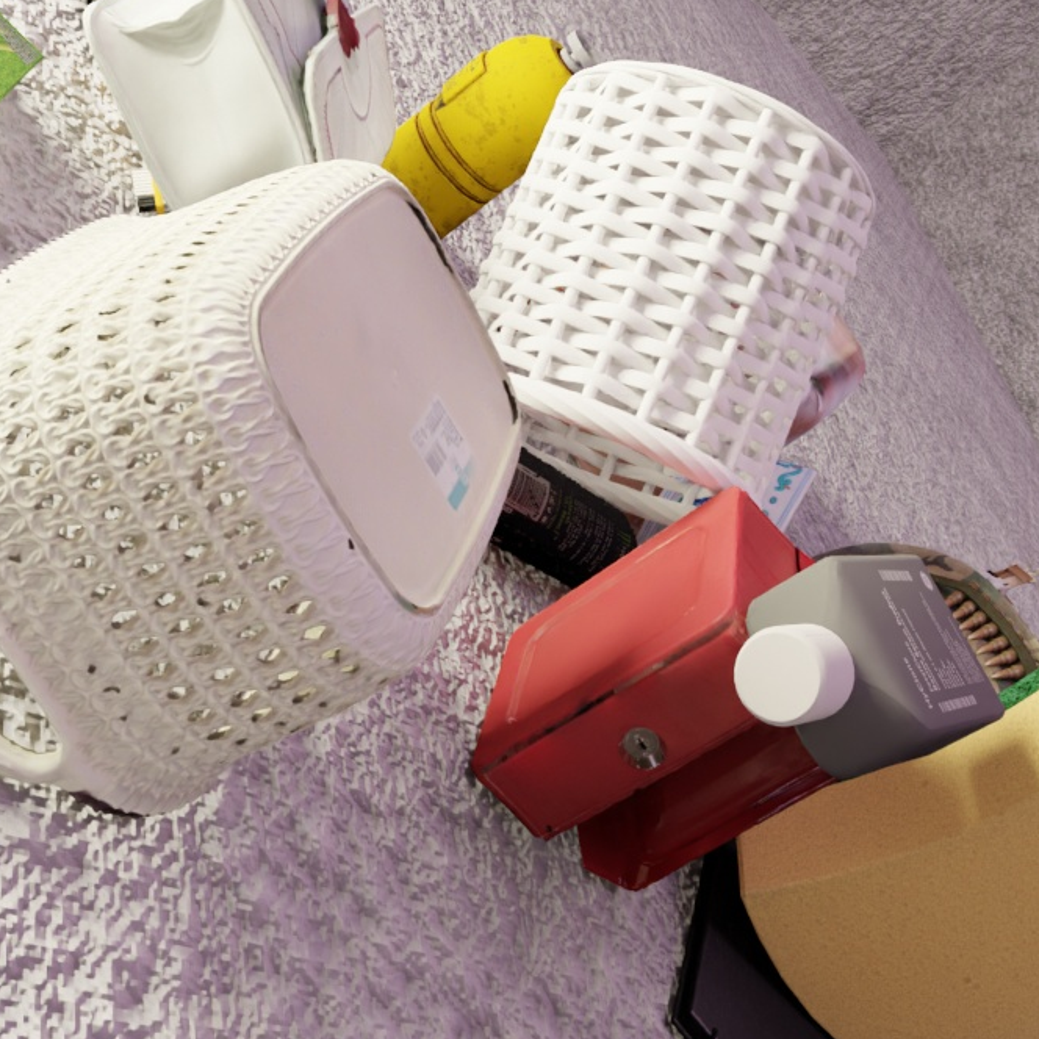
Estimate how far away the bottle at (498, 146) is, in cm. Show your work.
Endpoints: (410, 192), (585, 44)
Physical size ≈ 13.8 cm
Apparent size = √((585 - 410)² + (192 - 44)²) = 229 px
Focal length ≈ 1440 px
Distance from the camera = focal length × physical size / apparent size = 1440 × 13.8 / 229 = 86.8 cm
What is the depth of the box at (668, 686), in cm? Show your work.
Endpoints: (479, 781), (811, 561)
Physical size ≈ 18.8 cm
Apparent size = √((811 - 479)² + (781 - 561)²) = 398 px
Distance from the camera = focal length × physical size / apparent size = 1440 × 18.8 / 398 = 68.0 cm
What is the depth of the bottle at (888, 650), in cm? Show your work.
Endpoints: (820, 560), (919, 758)
Physical size ≈ 9.0 cm
Apparent size = √((919 - 820)² + (758 - 560)²) = 221 px
Distance from the camera = focal length × physical size / apparent size = 1440 × 9.0 / 221 = 58.6 cm
